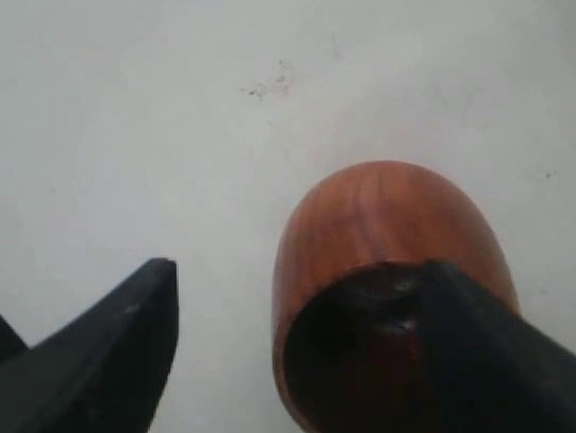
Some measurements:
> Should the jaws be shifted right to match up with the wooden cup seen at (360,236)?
yes
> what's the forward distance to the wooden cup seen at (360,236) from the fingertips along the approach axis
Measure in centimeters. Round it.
~2 centimeters
